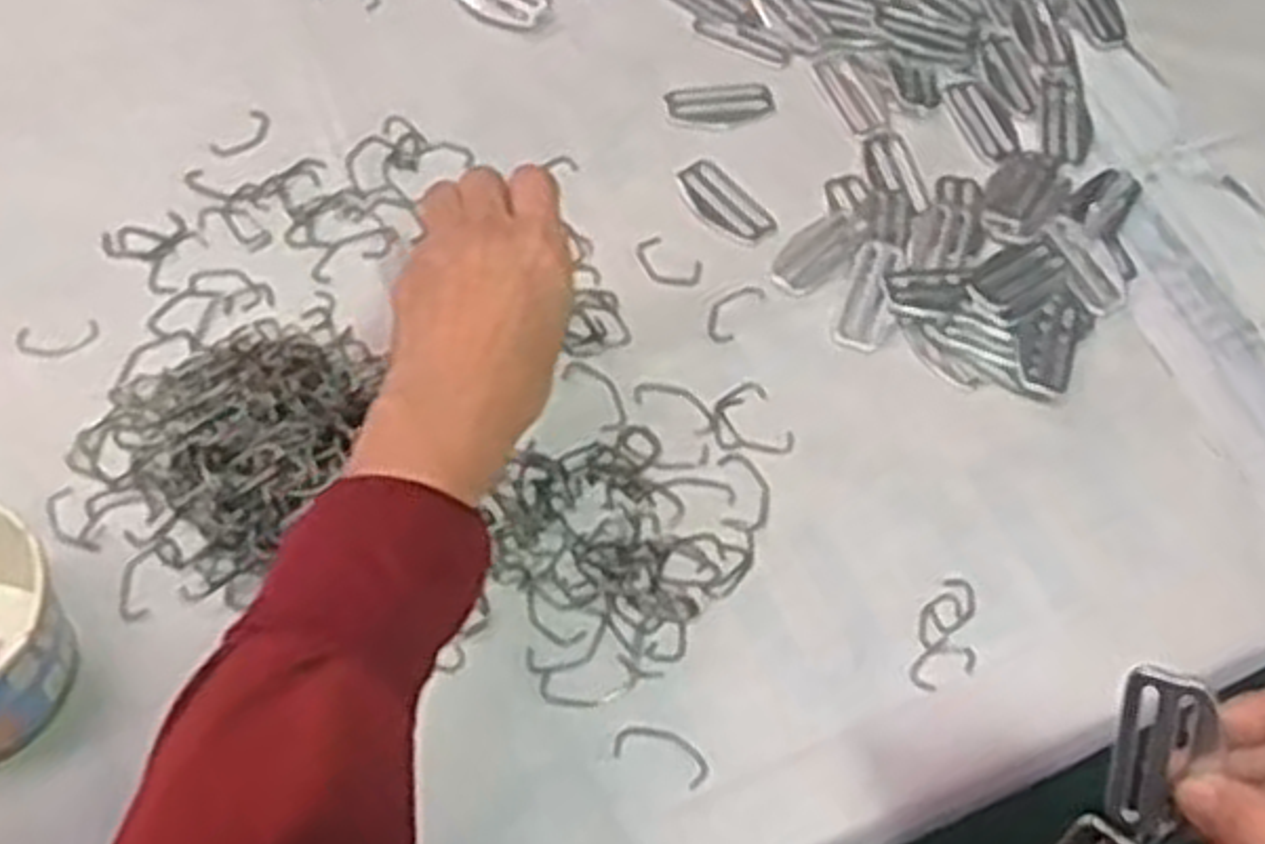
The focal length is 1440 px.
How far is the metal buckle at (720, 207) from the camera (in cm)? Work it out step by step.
Edges: (682, 167), (763, 240)
True span ≈ 5.7 cm
Span in the image = √((763 − 682)² + (240 − 167)²) = 109 px
Distance from the camera = focal length × true span ÷ span in the image = 1440 × 5.7 ÷ 109 = 75.3 cm
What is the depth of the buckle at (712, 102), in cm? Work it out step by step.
Edges: (665, 109), (775, 100)
True span ≈ 6.1 cm
Span in the image = √((775 − 665)² + (109 − 100)²) = 110 px
Distance from the camera = focal length × true span ÷ span in the image = 1440 × 6.1 ÷ 110 = 79.9 cm
